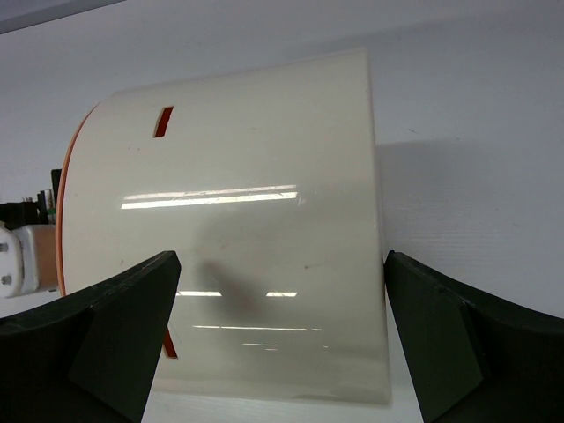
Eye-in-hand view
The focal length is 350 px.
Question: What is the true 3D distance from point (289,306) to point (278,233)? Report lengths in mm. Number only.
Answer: 31

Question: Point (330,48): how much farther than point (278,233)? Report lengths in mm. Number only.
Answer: 256

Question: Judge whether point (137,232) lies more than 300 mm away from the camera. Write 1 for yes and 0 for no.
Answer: 0

